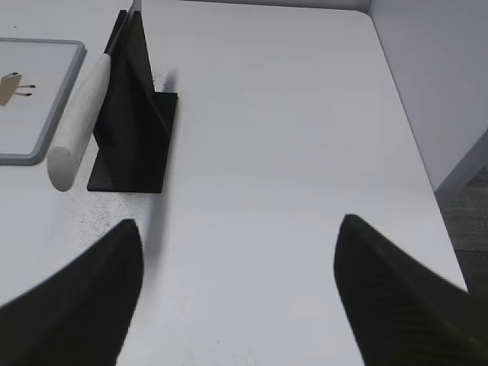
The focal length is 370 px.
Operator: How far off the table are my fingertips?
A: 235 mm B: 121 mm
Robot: A
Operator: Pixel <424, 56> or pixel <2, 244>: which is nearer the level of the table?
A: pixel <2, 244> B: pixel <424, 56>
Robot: A
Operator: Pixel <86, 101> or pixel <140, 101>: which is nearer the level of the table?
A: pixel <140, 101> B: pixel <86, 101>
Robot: A
